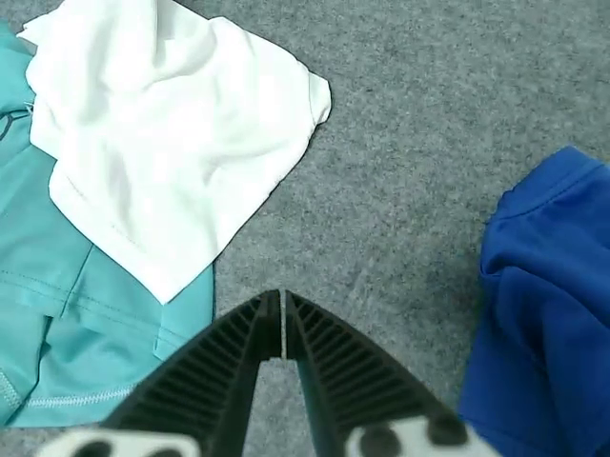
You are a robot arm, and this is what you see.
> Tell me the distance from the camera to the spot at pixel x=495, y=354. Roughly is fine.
Around 10 inches.
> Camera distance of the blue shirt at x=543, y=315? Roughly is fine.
Looks like 10 inches.
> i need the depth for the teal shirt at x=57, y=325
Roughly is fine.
Estimated at 11 inches.
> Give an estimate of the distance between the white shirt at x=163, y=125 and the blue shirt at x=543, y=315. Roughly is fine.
approx 10 inches
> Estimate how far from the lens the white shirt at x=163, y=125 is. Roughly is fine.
Maybe 11 inches.
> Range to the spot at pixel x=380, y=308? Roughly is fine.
It's roughly 11 inches from the lens.
